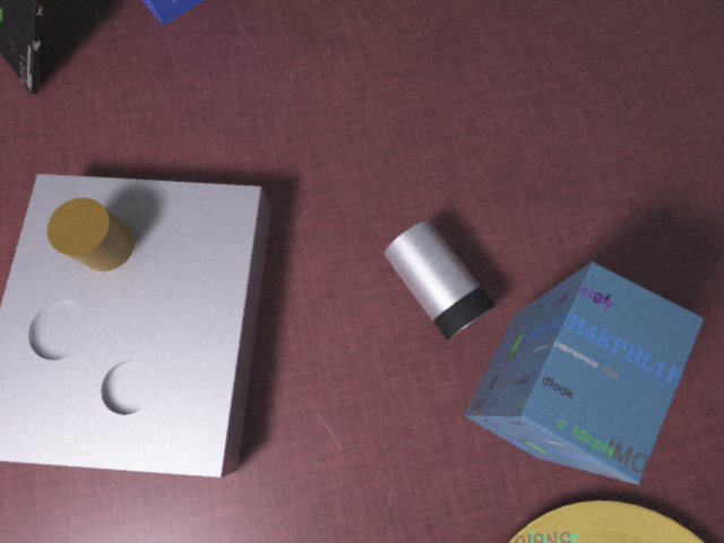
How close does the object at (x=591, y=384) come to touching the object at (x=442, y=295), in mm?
14

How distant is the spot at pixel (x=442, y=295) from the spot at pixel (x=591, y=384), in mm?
99

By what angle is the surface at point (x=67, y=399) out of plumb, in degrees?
90

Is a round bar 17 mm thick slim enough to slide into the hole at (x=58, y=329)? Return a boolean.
true

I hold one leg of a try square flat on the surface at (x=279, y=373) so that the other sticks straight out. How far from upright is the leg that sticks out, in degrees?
0

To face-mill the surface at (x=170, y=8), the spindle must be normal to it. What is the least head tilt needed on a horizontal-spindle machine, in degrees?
0

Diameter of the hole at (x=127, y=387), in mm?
27

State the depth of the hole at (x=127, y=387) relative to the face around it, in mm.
5

